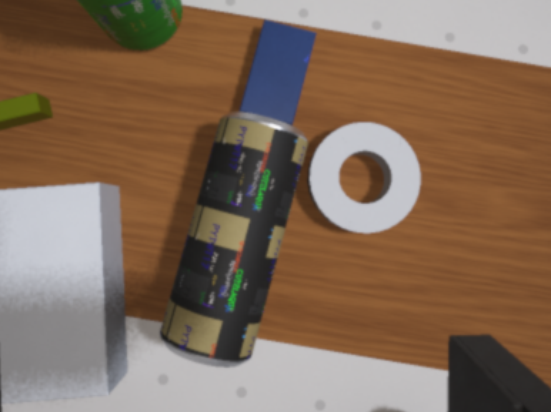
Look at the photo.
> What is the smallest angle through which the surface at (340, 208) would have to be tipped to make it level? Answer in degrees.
0
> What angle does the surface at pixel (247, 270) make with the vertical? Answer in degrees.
63
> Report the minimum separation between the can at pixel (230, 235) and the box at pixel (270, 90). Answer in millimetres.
6
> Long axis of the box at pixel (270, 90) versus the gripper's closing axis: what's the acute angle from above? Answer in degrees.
75
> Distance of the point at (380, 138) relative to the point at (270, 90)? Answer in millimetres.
73
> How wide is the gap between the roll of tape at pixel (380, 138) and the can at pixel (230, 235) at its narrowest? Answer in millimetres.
7
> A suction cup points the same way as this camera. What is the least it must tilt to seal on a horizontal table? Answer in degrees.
2
